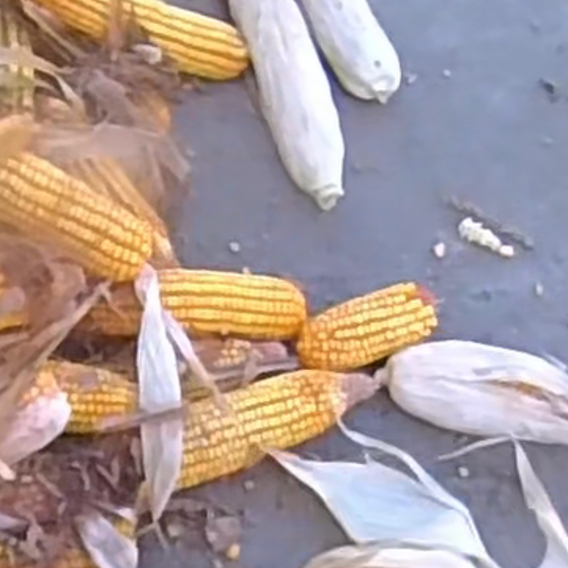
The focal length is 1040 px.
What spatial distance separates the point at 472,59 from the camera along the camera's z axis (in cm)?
92.9

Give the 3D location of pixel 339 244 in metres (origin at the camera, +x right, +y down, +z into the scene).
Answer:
(0.044, -0.032, 0.833)

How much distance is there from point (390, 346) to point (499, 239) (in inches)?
5.58

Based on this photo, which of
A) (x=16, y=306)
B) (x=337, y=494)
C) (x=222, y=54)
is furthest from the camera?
(x=222, y=54)

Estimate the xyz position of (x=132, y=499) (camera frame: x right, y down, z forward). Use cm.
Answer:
(-9.8, 13.9, 66.6)

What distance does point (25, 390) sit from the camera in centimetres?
60.7

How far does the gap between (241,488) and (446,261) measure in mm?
245

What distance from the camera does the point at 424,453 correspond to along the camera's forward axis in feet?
2.471

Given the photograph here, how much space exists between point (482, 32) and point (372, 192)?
0.209 metres

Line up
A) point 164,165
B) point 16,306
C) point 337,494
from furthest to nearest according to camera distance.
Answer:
point 164,165 > point 337,494 > point 16,306

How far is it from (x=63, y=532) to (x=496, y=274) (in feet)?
1.271

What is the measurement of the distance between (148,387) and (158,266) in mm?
110

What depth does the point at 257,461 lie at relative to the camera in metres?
0.725

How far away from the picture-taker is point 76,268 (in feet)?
2.178

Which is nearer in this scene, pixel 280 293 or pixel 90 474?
pixel 90 474

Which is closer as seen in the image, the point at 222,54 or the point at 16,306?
the point at 16,306

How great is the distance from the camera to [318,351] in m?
0.746

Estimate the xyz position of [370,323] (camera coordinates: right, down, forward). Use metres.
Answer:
(0.062, 0.028, 0.751)

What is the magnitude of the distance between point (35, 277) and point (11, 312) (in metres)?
0.025

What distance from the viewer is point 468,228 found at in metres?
0.828

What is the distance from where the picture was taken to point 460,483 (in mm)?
744

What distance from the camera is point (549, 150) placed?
2.882 feet

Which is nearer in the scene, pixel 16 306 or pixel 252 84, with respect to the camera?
pixel 16 306
